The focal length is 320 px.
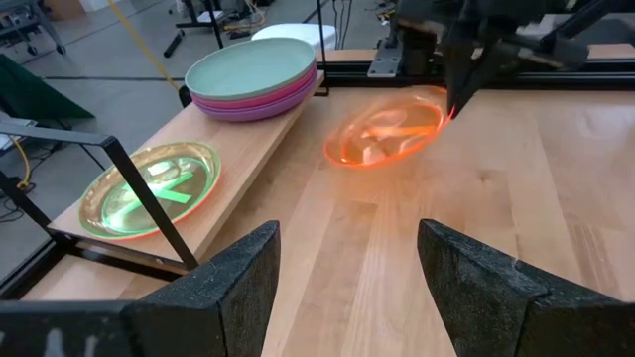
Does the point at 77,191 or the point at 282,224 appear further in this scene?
the point at 77,191

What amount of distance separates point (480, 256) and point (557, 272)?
278 mm

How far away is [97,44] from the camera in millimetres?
4499

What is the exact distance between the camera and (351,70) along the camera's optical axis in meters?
0.626

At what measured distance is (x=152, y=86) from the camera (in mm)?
3123

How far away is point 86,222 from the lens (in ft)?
1.089

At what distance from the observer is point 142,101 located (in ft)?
9.517

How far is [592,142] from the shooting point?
15.83 inches

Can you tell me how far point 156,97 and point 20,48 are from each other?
7.408 ft

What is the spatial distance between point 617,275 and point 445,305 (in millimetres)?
295

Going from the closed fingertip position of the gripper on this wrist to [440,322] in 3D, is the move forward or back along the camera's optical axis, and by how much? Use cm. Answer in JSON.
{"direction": "forward", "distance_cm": 15.6}

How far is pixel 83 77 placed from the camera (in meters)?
3.591

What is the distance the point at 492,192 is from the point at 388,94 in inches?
10.61

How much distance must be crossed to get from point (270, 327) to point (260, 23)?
4.689m

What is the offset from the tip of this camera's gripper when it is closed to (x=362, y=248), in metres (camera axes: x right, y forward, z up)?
(0.034, 0.224, -0.050)

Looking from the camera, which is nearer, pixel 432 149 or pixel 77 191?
pixel 432 149

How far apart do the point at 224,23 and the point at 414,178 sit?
4890mm

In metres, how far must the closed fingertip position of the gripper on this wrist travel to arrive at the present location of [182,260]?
0.234

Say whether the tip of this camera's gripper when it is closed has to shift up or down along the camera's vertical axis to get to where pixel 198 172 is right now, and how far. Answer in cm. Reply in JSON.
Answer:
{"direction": "up", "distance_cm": 3.1}

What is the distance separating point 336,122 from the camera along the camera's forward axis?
1.711ft

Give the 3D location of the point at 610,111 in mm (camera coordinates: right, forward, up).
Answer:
(405, 443, 98)

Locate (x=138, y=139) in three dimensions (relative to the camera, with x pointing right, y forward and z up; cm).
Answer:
(-134.9, 237.3, 31.6)

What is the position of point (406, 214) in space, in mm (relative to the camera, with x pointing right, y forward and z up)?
(96, 358, -37)

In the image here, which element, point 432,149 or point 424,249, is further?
point 432,149

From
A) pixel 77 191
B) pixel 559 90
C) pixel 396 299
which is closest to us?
pixel 396 299

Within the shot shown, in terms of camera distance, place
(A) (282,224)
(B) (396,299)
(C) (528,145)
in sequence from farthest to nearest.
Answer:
(C) (528,145) > (A) (282,224) > (B) (396,299)

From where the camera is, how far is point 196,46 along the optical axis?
156.34 inches
